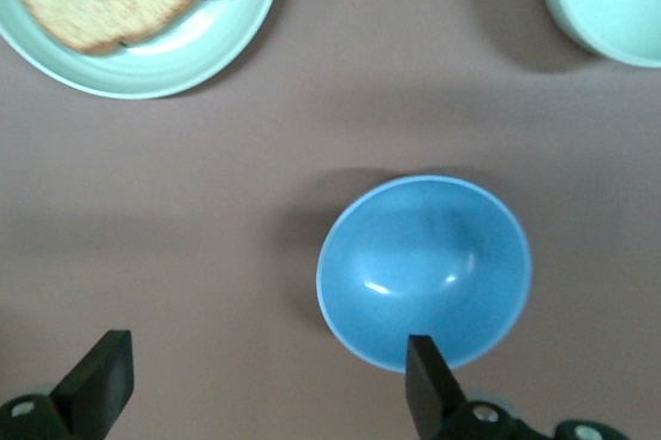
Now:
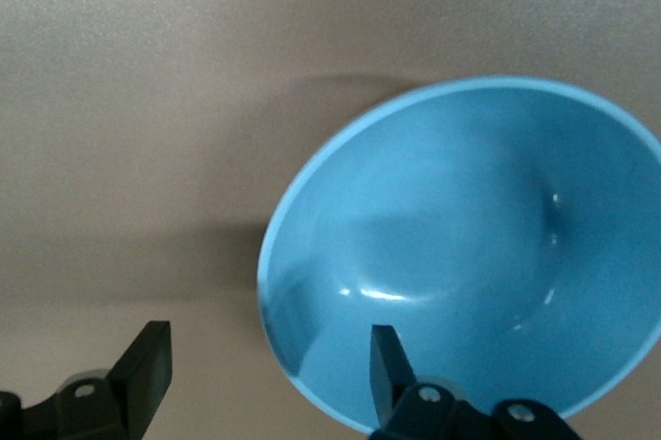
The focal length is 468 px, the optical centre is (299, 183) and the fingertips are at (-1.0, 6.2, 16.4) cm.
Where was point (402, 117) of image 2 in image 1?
[388, 192]
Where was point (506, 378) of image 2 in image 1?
[448, 333]
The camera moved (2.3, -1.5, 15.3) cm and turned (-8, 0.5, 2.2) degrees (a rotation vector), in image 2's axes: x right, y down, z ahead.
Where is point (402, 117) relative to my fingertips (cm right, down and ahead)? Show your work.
Match in image 1: (388, 192)
Lens distortion: small, but the point shifts too little to triangulate reliably
Estimated depth ≈ 17.3 cm
Right of the camera = (x - centre x) * depth / focal length = (402 - 299) * 17.3 / 468 = 3.8 cm
Down from the camera = (y - centre y) * depth / focal length = (117 - 183) * 17.3 / 468 = -2.4 cm
From the fingertips = (right, down, depth) - fingertips = (3.8, -2.4, 17.3) - (-1.0, 6.2, 16.4) = (4.8, -8.6, 0.9) cm
Between the fingers? no
